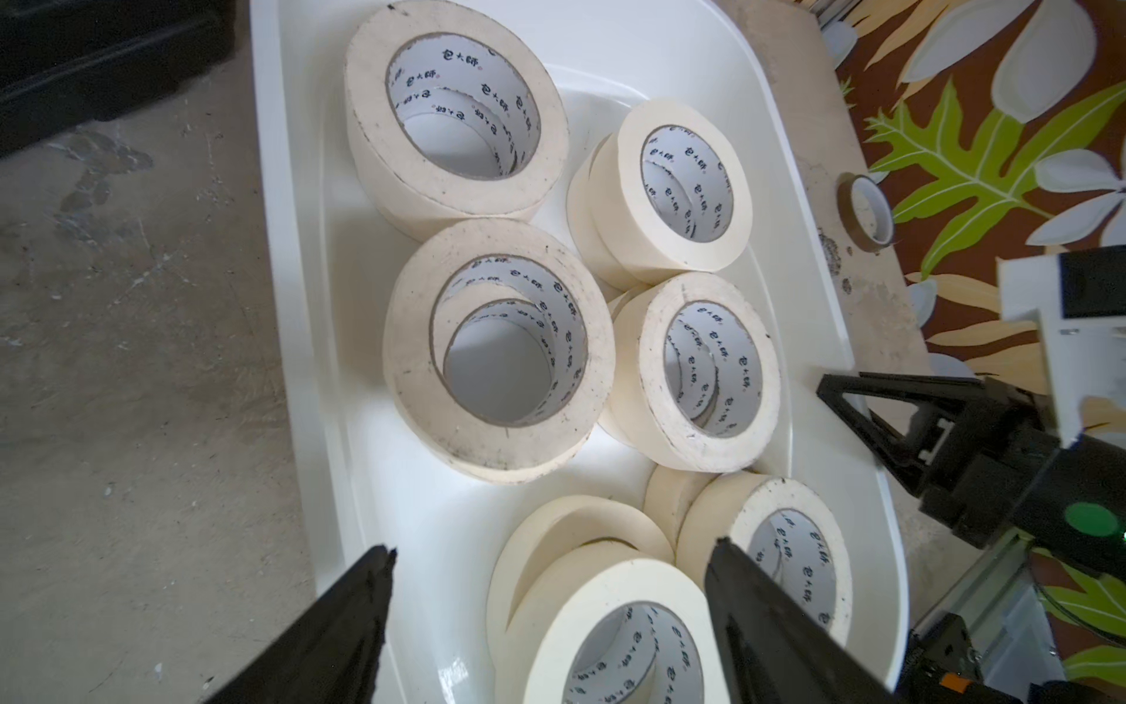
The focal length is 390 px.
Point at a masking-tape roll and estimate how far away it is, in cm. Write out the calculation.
Pixel: (776, 519)
Edges: (689, 508), (851, 576)
Span in pixels = √((851 − 689)² + (576 − 508)²) = 176 px
Physical span ≈ 10.5 cm
Depth = focal length × physical span ÷ span in pixels = 390 × 10.5 ÷ 176 = 23.3 cm
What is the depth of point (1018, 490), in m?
0.194
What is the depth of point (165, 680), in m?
0.172
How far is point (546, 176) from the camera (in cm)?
20.6
